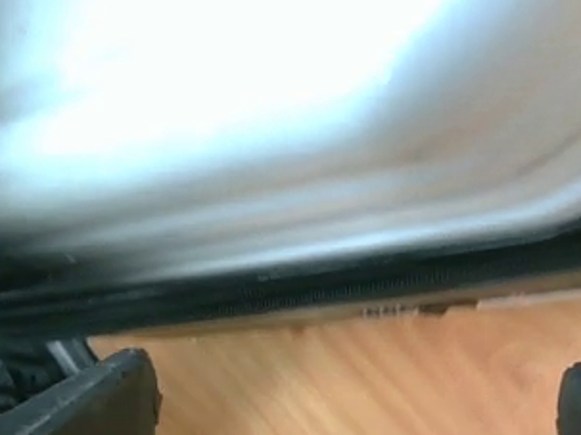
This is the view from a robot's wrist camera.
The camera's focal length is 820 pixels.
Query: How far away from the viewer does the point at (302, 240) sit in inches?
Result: Roughly 9.1 inches.
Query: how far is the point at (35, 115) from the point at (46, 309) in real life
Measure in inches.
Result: Roughly 6.3 inches.
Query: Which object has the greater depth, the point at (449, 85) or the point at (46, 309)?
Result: The point at (46, 309).
